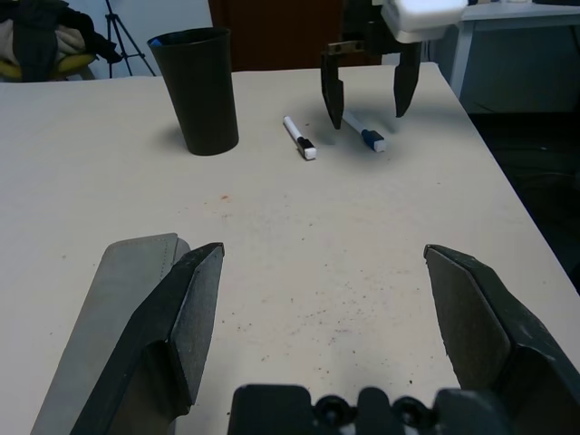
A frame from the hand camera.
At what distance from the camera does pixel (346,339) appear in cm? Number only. 19.2
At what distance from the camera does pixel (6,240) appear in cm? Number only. 29.4
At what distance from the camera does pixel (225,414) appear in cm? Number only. 16.6
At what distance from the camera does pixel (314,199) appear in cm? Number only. 30.2
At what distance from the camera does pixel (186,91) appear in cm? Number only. 34.1
